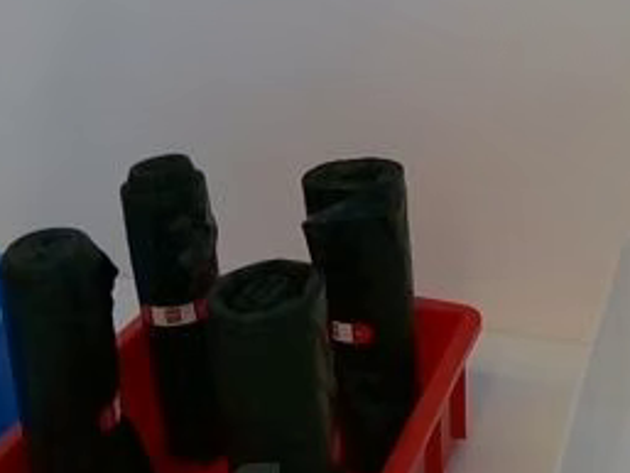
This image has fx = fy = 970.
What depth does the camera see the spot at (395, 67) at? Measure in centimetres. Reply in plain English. The distance between the lens and the spot at (395, 67) is 57 cm.
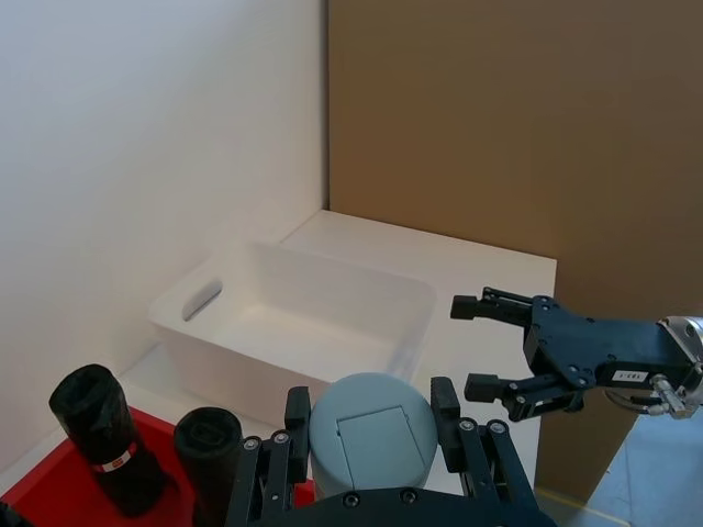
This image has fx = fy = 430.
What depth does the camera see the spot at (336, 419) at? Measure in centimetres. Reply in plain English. The distance between the lens and the spot at (336, 419) is 17 cm.
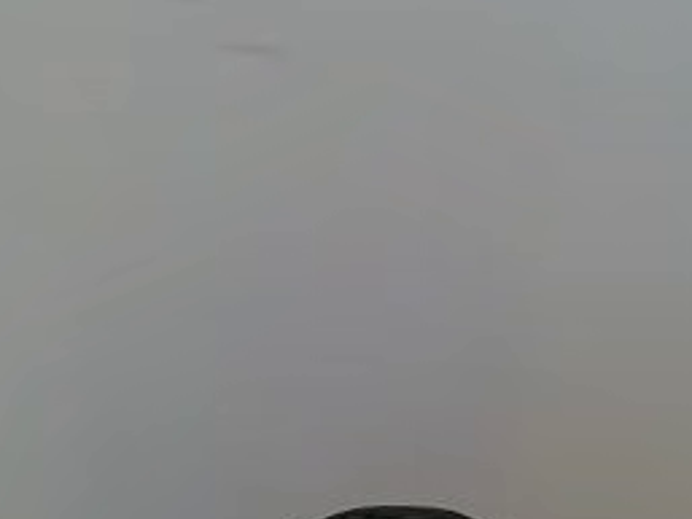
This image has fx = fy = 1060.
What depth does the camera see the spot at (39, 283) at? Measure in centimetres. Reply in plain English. The distance between the lens and the spot at (39, 283) is 57 cm.
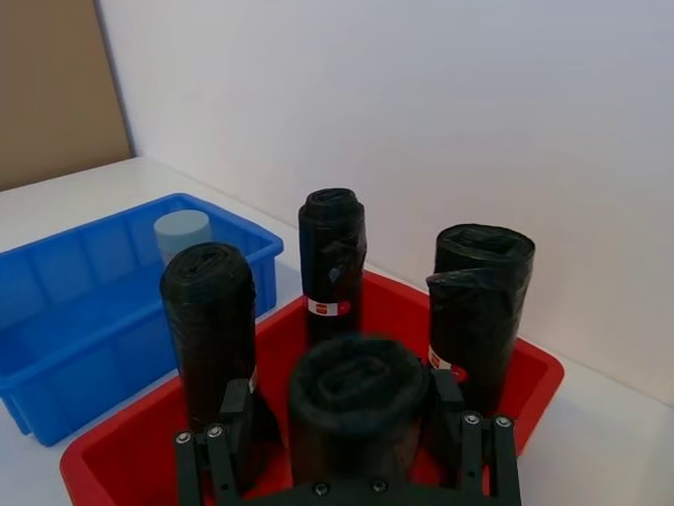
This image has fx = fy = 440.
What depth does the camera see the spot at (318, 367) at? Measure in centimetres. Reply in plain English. The distance between the lens and the spot at (318, 367) is 15 cm.
